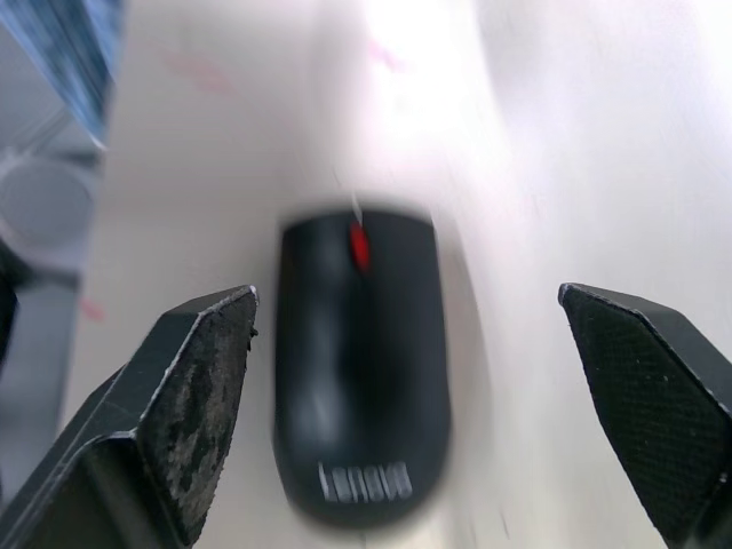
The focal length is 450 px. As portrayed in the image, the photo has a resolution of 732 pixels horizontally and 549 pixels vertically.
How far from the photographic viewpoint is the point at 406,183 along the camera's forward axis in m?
0.193

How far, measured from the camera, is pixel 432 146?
20.0 cm

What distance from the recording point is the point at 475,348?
0.170m

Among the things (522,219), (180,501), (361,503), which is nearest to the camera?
(180,501)

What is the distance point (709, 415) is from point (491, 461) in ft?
0.357

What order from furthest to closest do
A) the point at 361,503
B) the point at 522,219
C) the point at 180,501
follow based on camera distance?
the point at 522,219
the point at 361,503
the point at 180,501

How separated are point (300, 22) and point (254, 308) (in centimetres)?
17.3

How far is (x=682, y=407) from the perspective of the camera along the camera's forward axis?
64 millimetres

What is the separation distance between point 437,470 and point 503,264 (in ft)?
0.275

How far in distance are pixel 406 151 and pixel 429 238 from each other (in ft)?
0.169

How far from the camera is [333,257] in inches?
6.04

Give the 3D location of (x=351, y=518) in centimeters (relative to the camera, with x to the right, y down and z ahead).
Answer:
(-0.4, 7.5, 13.2)

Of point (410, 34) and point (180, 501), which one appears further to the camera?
point (410, 34)

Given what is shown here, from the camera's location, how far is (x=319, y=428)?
13.6cm

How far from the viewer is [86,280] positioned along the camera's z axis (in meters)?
0.170

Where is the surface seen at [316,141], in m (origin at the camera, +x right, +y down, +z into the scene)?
(-0.021, -0.056, 0.196)

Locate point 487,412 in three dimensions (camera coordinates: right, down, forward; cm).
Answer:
(4.5, 5.2, 16.2)

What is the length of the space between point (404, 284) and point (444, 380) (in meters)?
0.035

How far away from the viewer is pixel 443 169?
19.6 cm

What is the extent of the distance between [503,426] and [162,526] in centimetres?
12.6

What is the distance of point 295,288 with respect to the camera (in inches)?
6.15

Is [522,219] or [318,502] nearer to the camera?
[318,502]

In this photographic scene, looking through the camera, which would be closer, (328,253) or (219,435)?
(219,435)
